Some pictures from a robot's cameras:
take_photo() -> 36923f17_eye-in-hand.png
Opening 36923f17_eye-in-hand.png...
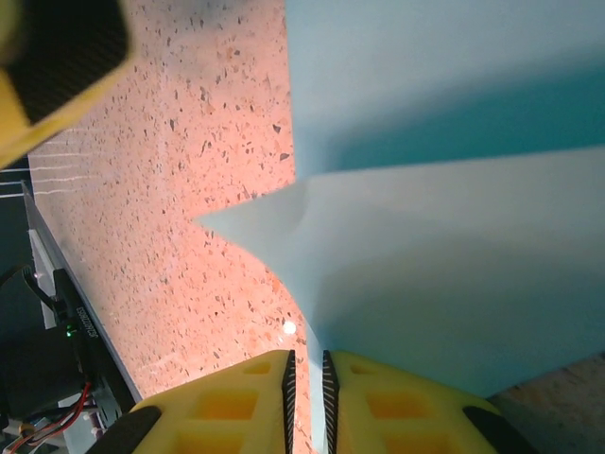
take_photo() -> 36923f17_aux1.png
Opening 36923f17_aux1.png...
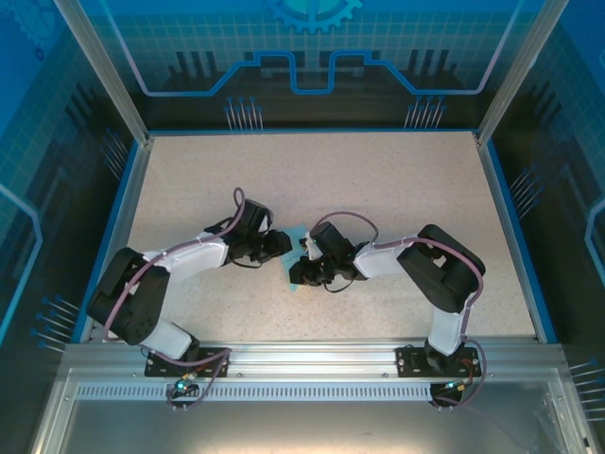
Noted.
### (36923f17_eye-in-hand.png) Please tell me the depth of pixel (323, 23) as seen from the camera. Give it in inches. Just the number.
3.1

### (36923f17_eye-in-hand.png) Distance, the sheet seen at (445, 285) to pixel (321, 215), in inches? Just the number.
1.2

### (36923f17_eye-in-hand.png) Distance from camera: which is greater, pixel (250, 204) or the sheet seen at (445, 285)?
pixel (250, 204)

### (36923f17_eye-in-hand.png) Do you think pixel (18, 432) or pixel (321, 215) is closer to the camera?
pixel (321, 215)

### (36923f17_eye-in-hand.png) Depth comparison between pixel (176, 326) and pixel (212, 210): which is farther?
pixel (176, 326)

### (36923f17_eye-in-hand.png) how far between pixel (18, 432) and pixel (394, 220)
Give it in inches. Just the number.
13.7

